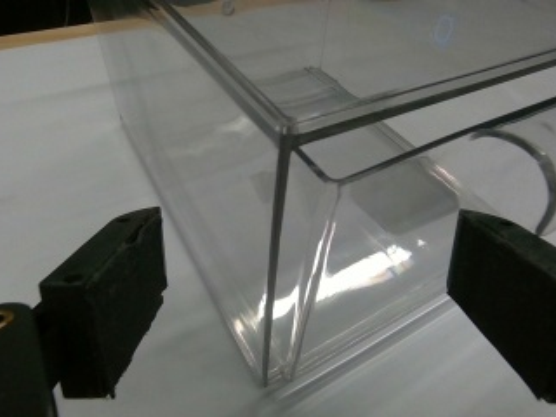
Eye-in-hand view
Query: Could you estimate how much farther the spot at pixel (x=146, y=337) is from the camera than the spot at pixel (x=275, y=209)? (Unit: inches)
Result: 3.1
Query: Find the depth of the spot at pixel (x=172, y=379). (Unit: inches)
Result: 5.4
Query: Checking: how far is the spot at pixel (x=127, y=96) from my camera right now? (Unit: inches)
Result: 7.3
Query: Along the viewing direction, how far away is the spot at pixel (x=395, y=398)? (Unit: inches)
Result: 5.5
